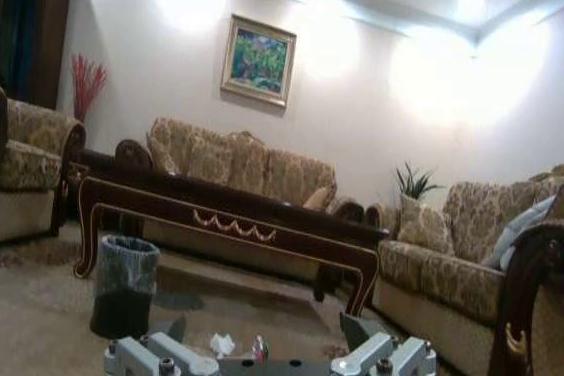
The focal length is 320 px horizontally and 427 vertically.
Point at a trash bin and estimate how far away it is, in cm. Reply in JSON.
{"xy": [127, 265], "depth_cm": 117.9}
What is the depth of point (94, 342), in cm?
114.7
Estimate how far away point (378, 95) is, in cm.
380.0
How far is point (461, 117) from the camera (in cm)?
384.2
